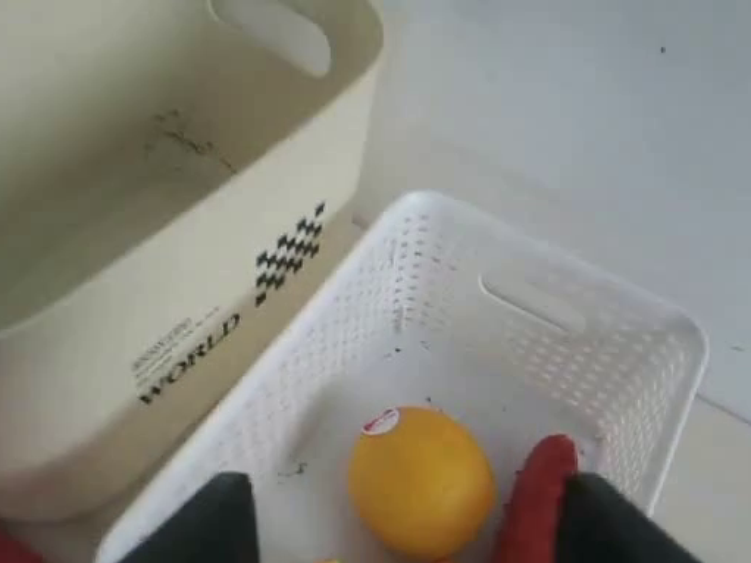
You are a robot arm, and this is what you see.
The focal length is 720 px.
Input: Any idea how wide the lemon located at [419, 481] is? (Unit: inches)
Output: About 2.2 in.
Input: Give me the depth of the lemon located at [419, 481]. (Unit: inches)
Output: 10.9 in.
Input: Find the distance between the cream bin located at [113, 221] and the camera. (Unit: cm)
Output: Roughly 40.2 cm.
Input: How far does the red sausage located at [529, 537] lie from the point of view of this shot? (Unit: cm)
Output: The depth is 28.7 cm.
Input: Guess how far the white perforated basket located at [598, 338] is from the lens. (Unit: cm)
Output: That's 32.8 cm.
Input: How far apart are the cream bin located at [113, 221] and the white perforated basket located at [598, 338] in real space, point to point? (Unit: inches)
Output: It comes to 10.5 in.
